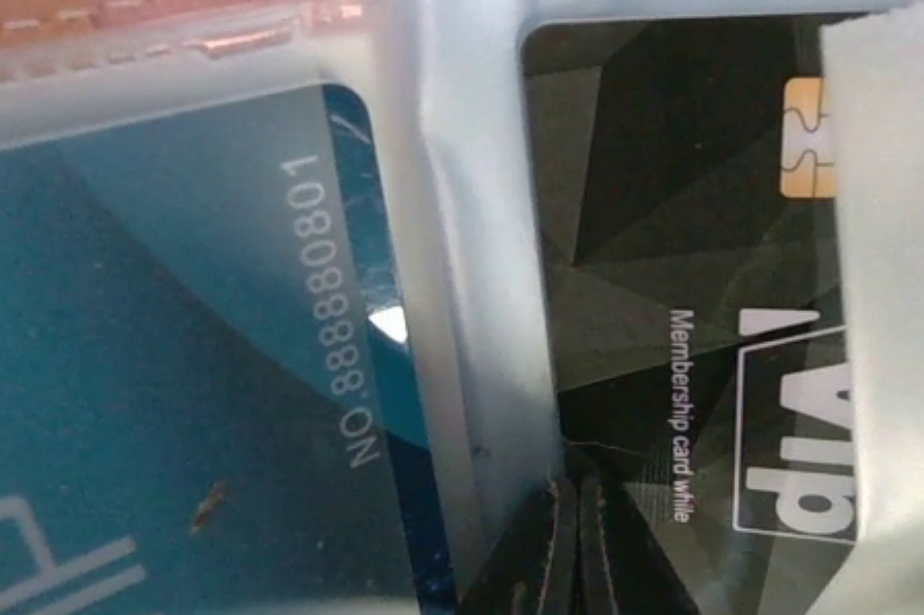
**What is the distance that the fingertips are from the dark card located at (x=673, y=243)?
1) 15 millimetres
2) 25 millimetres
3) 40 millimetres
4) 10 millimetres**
3)

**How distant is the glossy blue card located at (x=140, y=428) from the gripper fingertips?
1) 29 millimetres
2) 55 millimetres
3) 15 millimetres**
2)

